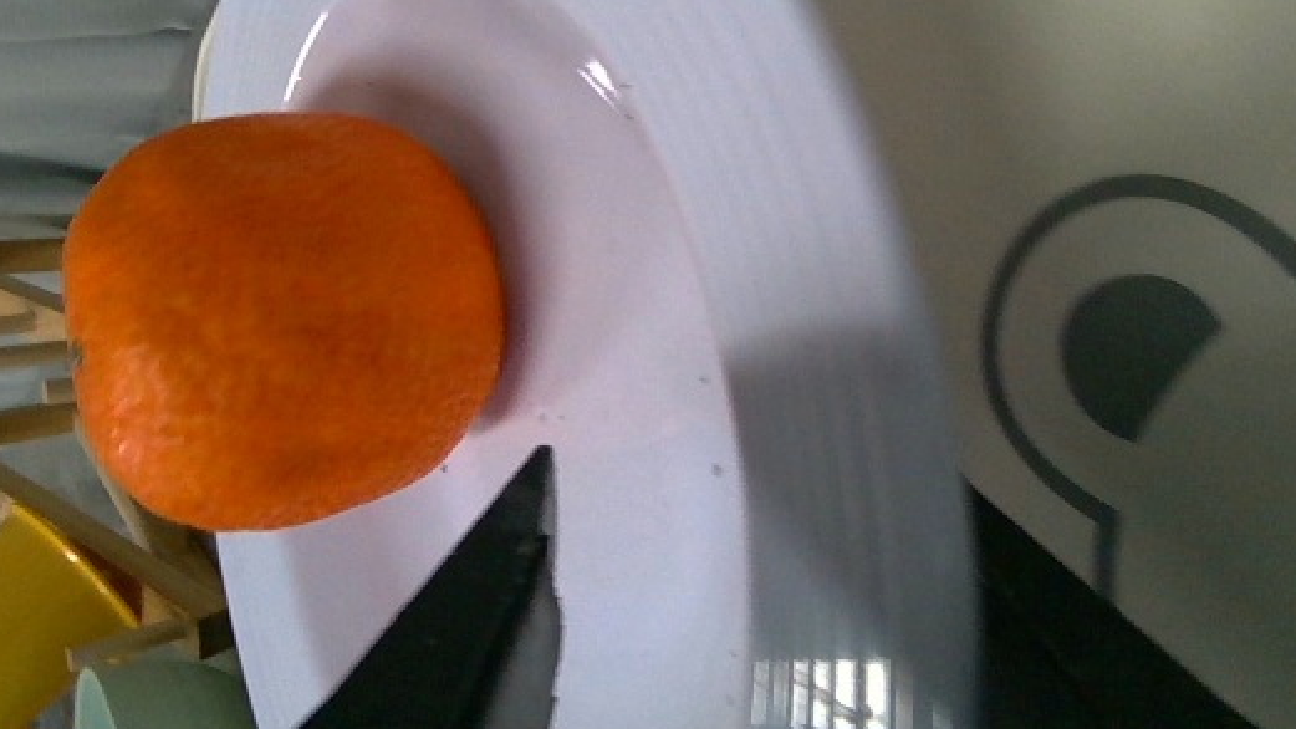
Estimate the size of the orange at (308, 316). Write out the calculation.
Real size ≈ 6.7 cm
Endpoints: (72, 344), (502, 293)
Size in the image = sqrt((502 - 72)^2 + (344 - 293)^2) = 433 px
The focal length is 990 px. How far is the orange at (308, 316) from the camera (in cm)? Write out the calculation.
Depth = focal length * real size / size in the image = 990 * 6.7 / 433 = 15.3 cm
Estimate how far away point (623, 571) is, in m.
0.162
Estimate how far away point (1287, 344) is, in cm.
8.1
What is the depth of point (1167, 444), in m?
0.090
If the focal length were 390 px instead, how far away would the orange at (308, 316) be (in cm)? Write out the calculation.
Depth = focal length * real size / size in the image = 390 * 6.7 / 433 = 6.0 cm
